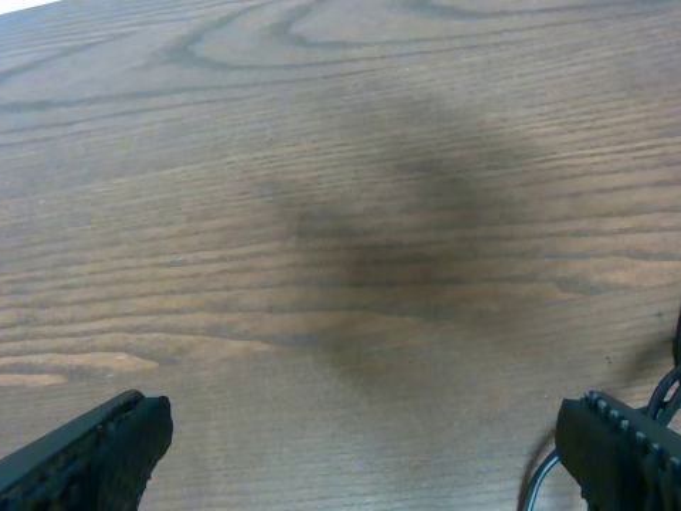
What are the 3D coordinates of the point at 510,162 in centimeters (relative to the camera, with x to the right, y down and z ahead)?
(10.9, -5.9, 28.9)

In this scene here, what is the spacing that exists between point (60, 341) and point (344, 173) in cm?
21.2

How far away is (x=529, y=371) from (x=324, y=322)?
118mm

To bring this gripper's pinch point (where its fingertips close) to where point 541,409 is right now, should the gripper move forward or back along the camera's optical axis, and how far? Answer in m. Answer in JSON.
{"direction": "forward", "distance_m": 0.139}

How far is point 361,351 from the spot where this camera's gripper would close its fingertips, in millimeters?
170

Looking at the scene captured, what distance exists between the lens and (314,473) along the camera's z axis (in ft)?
0.803

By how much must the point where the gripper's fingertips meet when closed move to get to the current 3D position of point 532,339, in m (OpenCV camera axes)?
(0.101, 0.013, 0.152)

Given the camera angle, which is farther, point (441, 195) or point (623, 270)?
point (441, 195)

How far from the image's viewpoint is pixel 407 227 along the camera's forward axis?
0.286 metres

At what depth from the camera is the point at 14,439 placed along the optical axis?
0.934ft

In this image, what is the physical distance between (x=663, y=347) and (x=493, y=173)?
0.136 meters

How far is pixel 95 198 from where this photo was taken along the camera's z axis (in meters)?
0.341

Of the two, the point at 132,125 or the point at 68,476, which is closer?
the point at 68,476

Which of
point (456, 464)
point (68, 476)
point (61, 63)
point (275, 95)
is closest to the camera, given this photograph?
point (68, 476)

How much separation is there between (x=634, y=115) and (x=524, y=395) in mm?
194

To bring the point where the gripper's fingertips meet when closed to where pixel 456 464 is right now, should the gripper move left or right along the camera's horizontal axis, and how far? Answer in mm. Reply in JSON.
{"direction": "right", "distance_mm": 55}

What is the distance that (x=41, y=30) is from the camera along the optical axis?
1.387 feet

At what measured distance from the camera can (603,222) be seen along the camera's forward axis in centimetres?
26.3

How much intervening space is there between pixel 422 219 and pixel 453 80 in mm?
110

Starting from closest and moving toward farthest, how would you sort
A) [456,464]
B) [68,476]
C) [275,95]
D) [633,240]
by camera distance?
[68,476]
[456,464]
[633,240]
[275,95]

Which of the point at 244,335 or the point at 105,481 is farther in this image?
the point at 244,335

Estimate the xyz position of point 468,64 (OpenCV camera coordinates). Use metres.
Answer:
(0.092, -0.136, 0.322)

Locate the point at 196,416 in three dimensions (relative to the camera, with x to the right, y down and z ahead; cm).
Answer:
(-8.2, 9.2, 26.8)

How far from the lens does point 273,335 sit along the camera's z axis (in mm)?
277

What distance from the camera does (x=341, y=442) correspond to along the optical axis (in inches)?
9.75

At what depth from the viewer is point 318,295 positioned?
280mm

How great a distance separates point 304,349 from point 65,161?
0.798 ft
